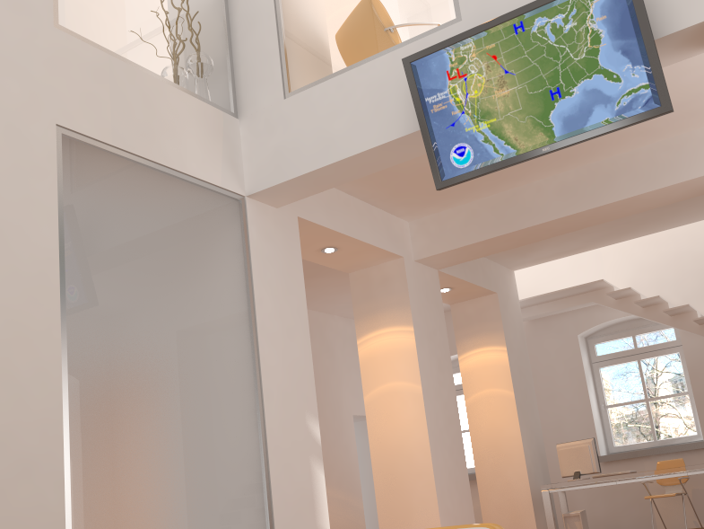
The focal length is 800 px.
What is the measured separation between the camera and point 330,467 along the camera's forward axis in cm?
1018

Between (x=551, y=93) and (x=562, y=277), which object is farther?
(x=562, y=277)

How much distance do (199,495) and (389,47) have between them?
3.04m

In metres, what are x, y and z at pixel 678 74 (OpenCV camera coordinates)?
(2.28, -1.32, 5.50)

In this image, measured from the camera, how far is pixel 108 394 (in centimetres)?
426

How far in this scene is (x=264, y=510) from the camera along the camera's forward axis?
5.02m

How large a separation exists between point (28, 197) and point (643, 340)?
403 inches

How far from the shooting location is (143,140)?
4972 mm

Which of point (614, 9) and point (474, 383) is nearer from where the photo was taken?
point (614, 9)

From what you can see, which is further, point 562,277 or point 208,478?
point 562,277

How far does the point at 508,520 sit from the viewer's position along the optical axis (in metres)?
8.75

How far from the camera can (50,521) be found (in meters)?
3.76

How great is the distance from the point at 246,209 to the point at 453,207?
8.31ft

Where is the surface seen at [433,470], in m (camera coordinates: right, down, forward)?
(0.72, 1.82, 6.96)

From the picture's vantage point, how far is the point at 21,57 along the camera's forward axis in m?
4.35

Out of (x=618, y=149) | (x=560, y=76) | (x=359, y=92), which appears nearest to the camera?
(x=560, y=76)

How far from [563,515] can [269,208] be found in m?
5.08

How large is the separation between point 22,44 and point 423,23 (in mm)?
2369

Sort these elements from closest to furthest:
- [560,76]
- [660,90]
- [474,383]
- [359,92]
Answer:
[660,90]
[560,76]
[359,92]
[474,383]

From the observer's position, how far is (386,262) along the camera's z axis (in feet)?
25.0

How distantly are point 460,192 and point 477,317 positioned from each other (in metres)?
2.62

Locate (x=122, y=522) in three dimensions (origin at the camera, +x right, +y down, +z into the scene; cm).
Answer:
(-118, 133, 411)

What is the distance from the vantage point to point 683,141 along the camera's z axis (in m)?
6.46
